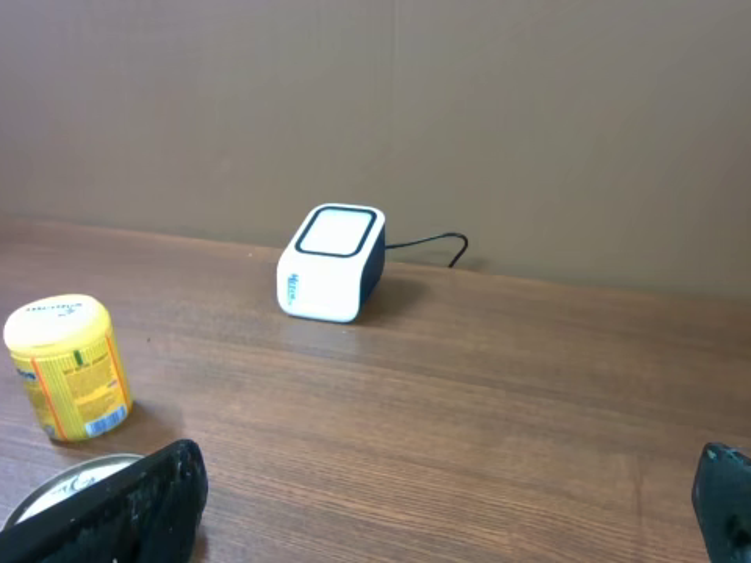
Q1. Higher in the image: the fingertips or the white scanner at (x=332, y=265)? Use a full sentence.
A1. The white scanner at (x=332, y=265) is higher in the image.

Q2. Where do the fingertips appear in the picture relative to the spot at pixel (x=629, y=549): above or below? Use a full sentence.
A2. In the picture, the fingertips are above the spot at pixel (x=629, y=549).

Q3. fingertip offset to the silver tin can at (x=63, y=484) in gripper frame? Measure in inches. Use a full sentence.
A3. The move that takes the tool tip to the silver tin can at (x=63, y=484), in its own frame, is 8.6 inches to the left, 5.9 inches down and 5.3 inches forward.

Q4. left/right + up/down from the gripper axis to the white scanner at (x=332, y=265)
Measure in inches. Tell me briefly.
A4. You'd move 4.7 inches to the left and 5.0 inches down.

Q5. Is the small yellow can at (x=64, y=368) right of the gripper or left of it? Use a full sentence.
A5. Compared with the jaws, the small yellow can at (x=64, y=368) is off to the left.

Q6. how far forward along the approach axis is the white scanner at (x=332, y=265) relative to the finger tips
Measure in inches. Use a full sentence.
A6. Along the gripper's pointing direction, the white scanner at (x=332, y=265) lies ahead of the fingertips by 15.5 inches.

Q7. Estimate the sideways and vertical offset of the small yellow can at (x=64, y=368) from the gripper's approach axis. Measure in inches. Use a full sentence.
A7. It's 10.0 inches to the left and 4.6 inches down in the gripper's frame.

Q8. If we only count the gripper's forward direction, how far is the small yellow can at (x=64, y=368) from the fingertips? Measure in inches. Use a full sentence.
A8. To be level with the small yellow can at (x=64, y=368), the gripper must still advance 7.9 inches.

